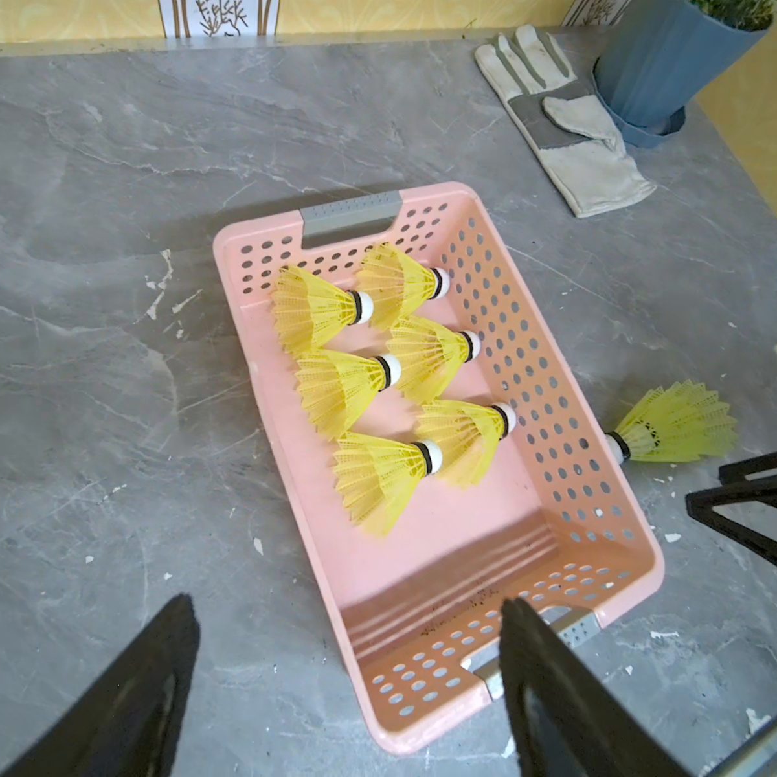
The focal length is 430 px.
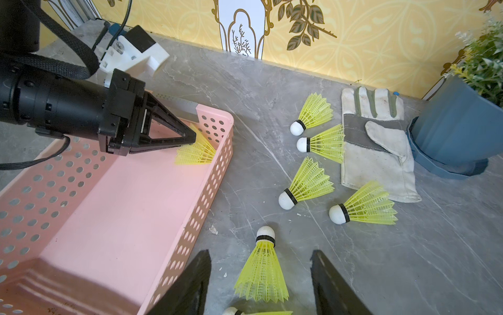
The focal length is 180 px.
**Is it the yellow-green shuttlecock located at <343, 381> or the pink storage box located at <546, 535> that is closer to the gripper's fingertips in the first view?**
The yellow-green shuttlecock.

